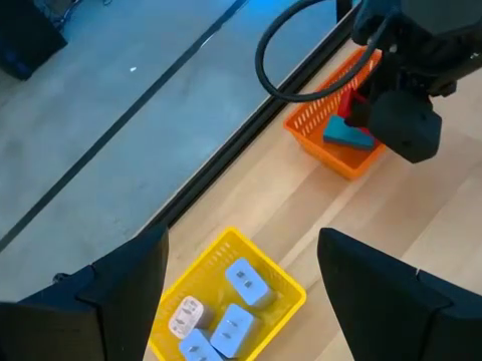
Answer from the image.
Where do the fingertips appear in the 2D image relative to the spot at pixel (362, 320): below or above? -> above
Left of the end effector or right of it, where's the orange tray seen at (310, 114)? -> right
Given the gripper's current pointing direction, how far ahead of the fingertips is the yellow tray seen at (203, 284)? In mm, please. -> around 224 mm
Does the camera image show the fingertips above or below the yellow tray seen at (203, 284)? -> above
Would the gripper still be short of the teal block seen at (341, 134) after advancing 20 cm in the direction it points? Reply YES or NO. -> YES
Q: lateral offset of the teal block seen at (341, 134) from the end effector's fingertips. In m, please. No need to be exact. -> right: 0.15 m
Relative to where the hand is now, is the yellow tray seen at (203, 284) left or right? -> left
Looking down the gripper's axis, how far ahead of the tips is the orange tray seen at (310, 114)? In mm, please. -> around 334 mm
